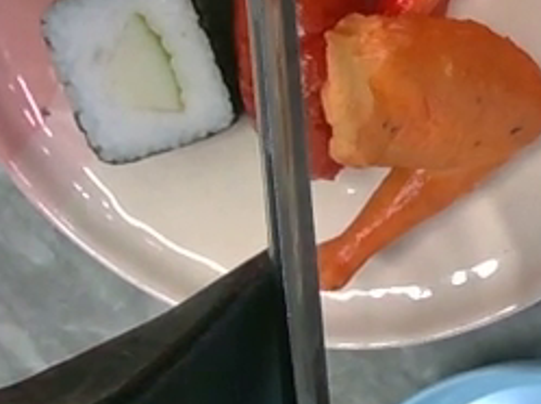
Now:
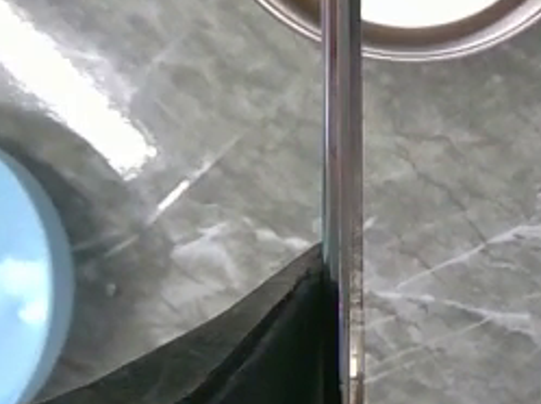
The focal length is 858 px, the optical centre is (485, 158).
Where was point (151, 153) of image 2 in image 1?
out of view
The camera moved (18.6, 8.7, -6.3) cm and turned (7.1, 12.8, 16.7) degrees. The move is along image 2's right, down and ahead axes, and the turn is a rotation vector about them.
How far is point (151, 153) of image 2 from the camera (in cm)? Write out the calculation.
Same point in image 1: out of view, so can't triangulate
Depth: about 29.1 cm
